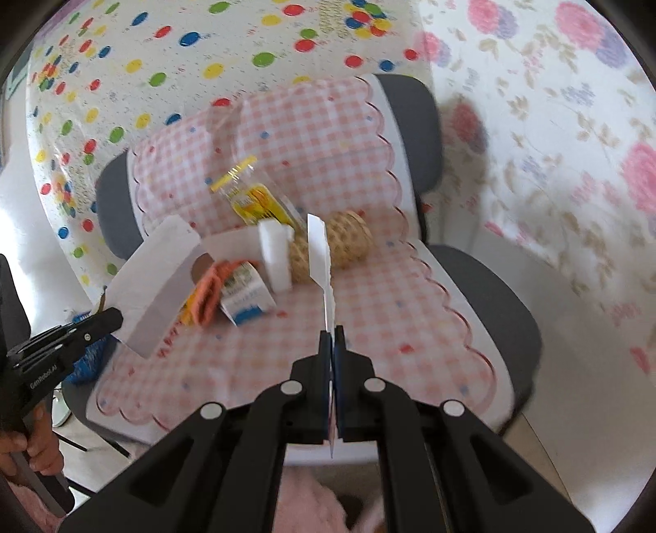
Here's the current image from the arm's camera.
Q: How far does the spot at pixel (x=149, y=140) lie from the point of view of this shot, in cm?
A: 39.8 centimetres
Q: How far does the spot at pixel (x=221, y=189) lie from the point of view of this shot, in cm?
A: 41.7 centimetres
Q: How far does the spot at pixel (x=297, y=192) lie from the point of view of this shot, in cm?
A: 44.1 centimetres
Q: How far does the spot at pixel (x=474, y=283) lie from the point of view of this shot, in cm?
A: 32.1 centimetres
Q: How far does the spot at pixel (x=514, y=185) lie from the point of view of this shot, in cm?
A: 42.0 centimetres
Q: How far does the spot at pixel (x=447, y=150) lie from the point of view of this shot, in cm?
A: 61.7 centimetres
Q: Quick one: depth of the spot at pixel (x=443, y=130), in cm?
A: 59.3 centimetres
